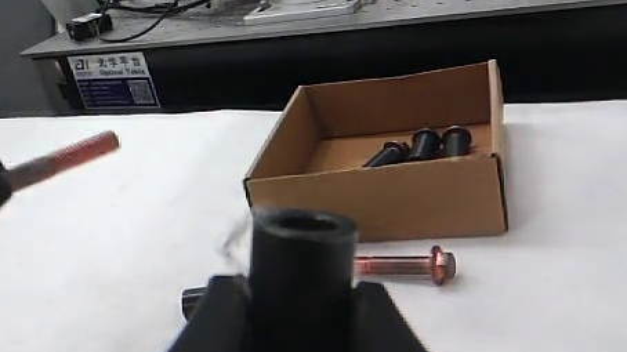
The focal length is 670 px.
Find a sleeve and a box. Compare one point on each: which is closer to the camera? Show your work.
Sleeve: pixel (300, 246), depth ≈ 10.7 cm
Box: pixel (387, 207), depth ≈ 37.7 cm
Comparison: 10.7 < 37.7
Answer: sleeve
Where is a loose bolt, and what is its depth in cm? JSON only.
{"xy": [403, 262], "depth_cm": 35.3}
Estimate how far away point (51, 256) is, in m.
0.468
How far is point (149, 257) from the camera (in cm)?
43.5
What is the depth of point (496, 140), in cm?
36.4
